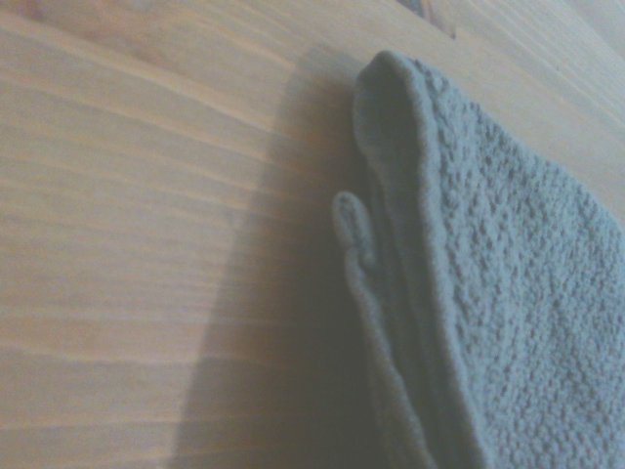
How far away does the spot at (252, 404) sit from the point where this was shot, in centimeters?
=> 12 cm
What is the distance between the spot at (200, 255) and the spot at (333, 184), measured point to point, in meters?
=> 0.04 m
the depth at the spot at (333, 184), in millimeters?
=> 144 mm
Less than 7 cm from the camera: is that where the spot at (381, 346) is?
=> no
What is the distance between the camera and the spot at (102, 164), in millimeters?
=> 102 mm
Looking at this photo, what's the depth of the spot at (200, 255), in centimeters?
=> 11 cm
